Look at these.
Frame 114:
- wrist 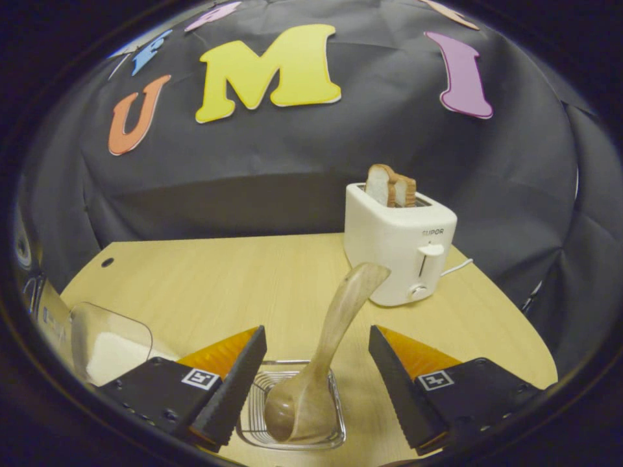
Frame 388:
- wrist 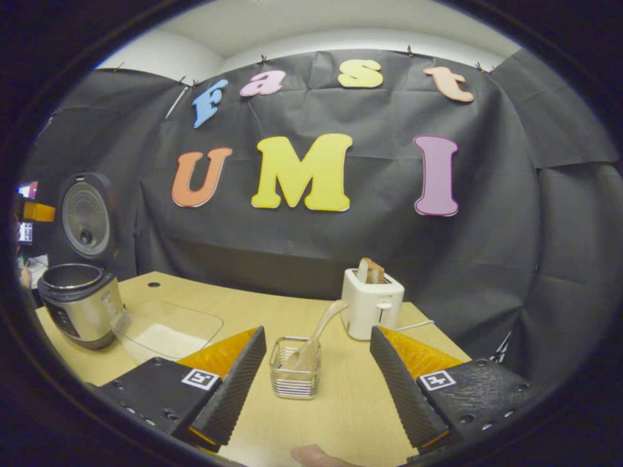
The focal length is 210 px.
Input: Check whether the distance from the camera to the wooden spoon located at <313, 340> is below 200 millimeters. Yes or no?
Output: no
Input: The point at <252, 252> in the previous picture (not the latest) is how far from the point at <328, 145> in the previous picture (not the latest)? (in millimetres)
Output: 309 millimeters
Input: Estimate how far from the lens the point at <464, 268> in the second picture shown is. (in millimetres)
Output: 582 millimeters
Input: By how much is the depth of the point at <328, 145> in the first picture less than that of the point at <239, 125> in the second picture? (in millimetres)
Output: 372 millimeters
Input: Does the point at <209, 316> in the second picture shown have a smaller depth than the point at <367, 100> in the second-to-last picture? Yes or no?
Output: no
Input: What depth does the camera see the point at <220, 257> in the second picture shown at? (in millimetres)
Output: 766 millimeters
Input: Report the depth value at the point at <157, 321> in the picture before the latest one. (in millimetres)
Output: 254 millimeters
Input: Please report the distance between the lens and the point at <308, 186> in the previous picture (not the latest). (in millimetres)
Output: 461 millimeters
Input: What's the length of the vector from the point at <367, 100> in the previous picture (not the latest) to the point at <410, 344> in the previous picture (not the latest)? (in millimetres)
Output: 449 millimeters
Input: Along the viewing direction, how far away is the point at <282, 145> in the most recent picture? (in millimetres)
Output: 718 millimeters
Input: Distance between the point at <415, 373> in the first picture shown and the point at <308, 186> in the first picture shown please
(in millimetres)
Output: 438 millimeters
